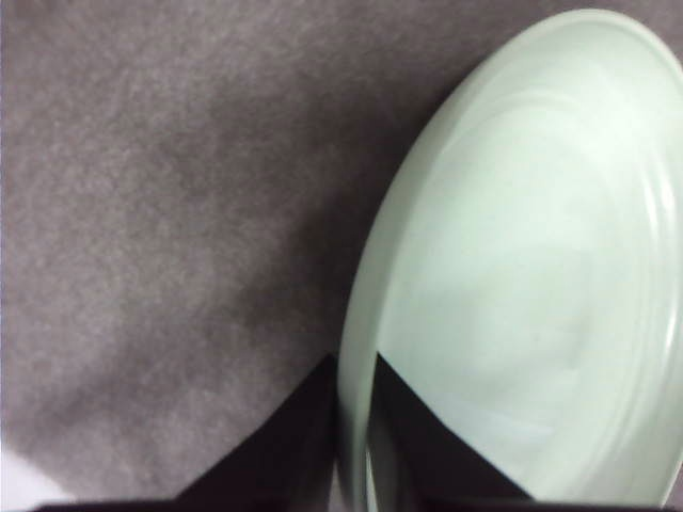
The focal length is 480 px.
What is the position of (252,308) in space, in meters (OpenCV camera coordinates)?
(-0.029, 0.016, 0.142)

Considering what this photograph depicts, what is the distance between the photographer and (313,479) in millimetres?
82

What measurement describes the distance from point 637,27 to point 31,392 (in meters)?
0.236

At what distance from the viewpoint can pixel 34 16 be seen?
4.52 inches

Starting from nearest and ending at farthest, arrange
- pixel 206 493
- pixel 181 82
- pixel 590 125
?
pixel 206 493 → pixel 181 82 → pixel 590 125

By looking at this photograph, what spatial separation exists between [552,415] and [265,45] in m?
0.171

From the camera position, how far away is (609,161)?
17.4cm

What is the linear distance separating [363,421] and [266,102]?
3.51 inches

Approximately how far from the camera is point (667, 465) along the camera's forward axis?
20.5 centimetres

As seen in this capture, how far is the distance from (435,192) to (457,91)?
30 millimetres

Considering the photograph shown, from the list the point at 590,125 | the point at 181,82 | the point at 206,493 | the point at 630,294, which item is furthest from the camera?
the point at 630,294

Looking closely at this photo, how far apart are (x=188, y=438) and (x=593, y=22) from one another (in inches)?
6.75

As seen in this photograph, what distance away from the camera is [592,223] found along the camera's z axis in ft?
0.592

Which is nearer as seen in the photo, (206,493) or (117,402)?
(206,493)

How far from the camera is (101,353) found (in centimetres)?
13.1

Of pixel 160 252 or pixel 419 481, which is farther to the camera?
pixel 160 252

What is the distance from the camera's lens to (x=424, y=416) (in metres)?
0.091

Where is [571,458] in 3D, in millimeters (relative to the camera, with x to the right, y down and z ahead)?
(91, 84, 201)

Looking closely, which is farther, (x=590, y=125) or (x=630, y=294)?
(x=630, y=294)

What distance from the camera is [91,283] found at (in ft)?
0.419

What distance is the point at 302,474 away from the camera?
2.88 inches

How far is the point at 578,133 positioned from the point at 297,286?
108 mm

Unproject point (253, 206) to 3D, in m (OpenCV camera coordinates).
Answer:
(-0.028, -0.014, 0.138)
